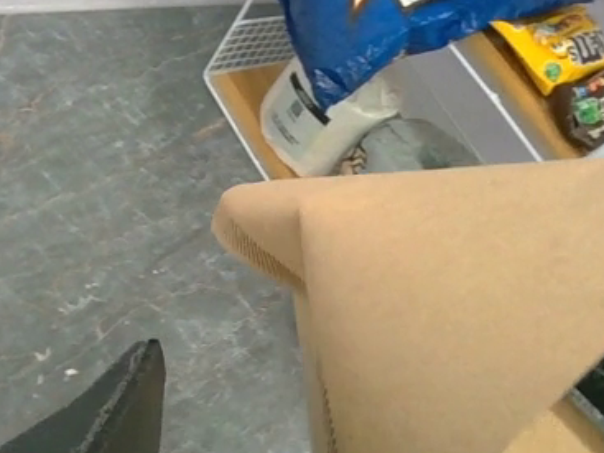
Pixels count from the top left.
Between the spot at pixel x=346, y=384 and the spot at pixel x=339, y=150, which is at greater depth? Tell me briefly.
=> The spot at pixel x=339, y=150 is deeper.
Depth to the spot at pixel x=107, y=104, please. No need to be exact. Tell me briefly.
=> Depth: 67 cm.
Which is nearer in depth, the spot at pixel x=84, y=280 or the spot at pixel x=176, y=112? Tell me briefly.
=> The spot at pixel x=84, y=280 is in front.
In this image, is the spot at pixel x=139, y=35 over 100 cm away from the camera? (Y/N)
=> N
